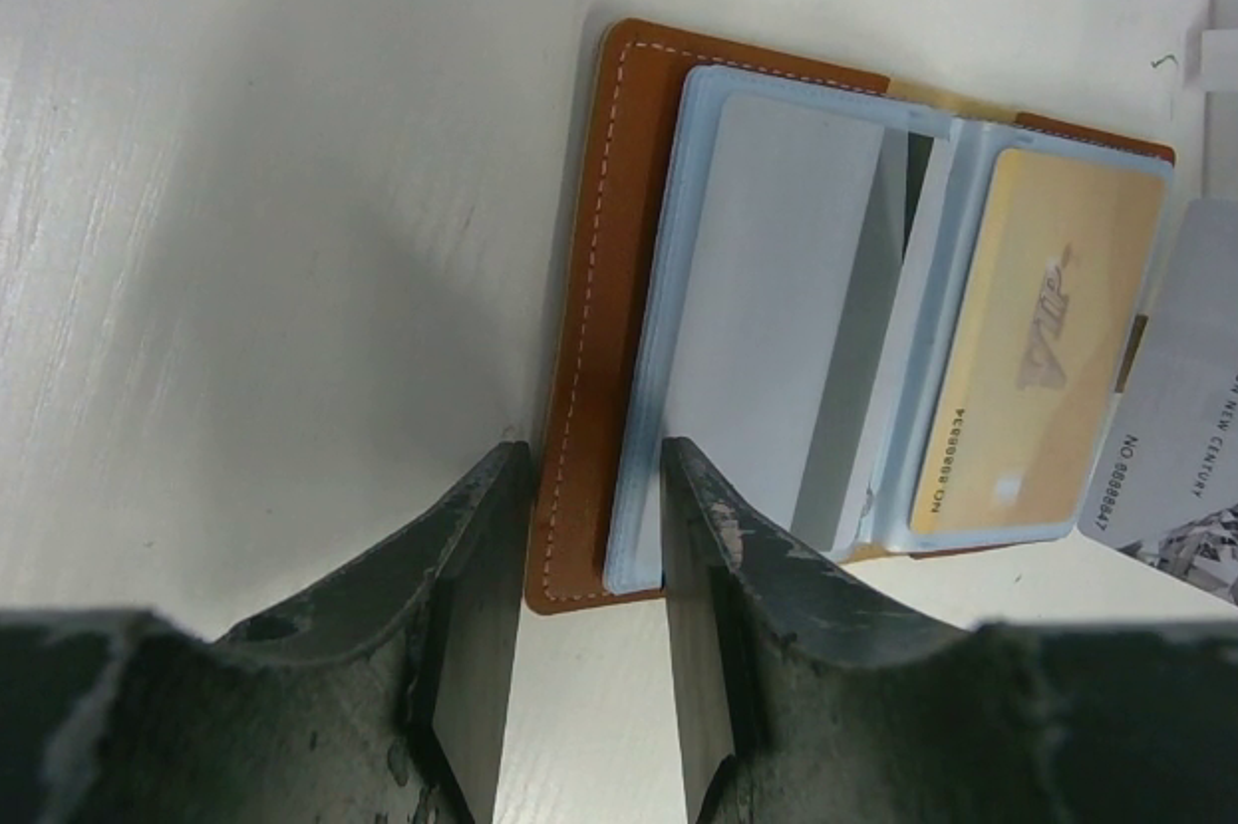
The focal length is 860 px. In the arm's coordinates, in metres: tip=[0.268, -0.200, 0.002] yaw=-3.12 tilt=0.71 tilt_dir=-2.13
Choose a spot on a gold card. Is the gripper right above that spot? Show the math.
Gold card: at (1072, 209)
Where the gripper would land: (586, 457)
Offset right in the picture ≈ 0.110 m
Offset up in the picture ≈ 0.036 m
Picture right, in the arm's axes = (cos(yaw), sin(yaw)) = (cos(-3.12), sin(-3.12)) = (-1.000, -0.022)
Picture up, in the arm's axes = (-sin(yaw), cos(yaw)) = (0.022, -1.000)
Move = offset right × picture right + offset up × picture up = 0.110 × (-1.000, -0.022) + 0.036 × (0.022, -1.000) = (-0.109, -0.038) m
New position = tip + move = (0.268, -0.200) + (-0.109, -0.038) = (0.159, -0.238) m
Length of the move = √((-0.109)² + (-0.038)²) = 0.115 m
Lined up (within 0.02 m)? 0.115 ≥ 0.02, so no
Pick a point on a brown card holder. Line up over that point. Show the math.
Brown card holder: at (650, 54)
Where the gripper would land: (586, 457)
Offset right in the picture ≈ 0.011 m
Offset up in the picture ≈ 0.066 m
Picture right, in the arm's axes = (cos(yaw), sin(yaw)) = (cos(-3.12), sin(-3.12)) = (-1.000, -0.022)
Picture up, in the arm's axes = (-sin(yaw), cos(yaw)) = (0.022, -1.000)
Move = offset right × picture right + offset up × picture up = 0.011 × (-1.000, -0.022) + 0.066 × (0.022, -1.000) = (-0.010, -0.066) m
New position = tip + move = (0.268, -0.200) + (-0.010, -0.066) = (0.258, -0.266) m
Length of the move = √((-0.010)² + (-0.066)²) = 0.067 m
Lined up before moving (within 0.02 m)? 0.067 ≥ 0.02, so no
